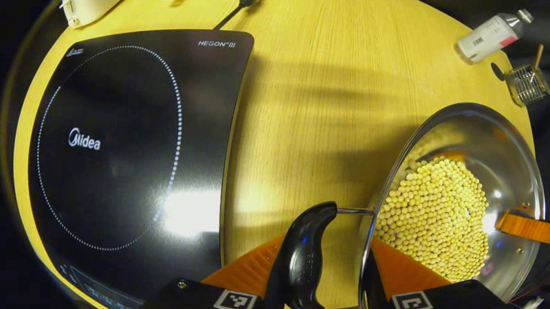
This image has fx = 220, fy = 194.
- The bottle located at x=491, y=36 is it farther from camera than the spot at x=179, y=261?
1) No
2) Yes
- 2) Yes
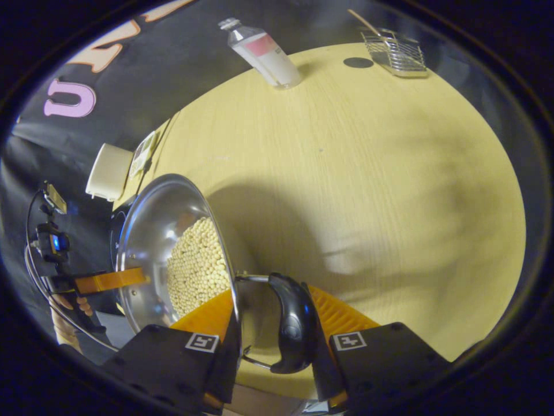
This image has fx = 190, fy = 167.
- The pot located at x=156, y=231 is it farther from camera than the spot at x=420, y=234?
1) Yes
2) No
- 1) Yes
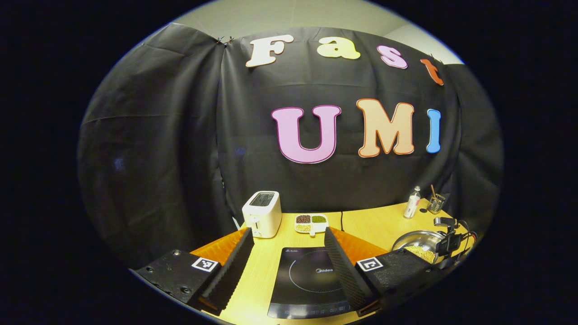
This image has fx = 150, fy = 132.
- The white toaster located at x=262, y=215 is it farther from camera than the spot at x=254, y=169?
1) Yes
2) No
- 2) No
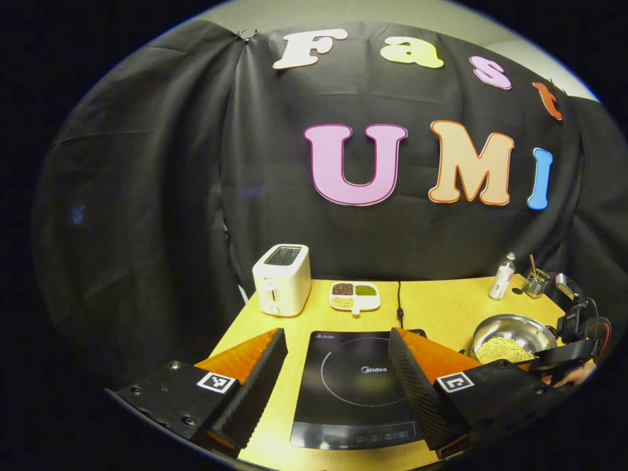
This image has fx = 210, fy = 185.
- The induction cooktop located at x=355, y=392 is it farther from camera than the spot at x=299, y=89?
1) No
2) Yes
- 1) No
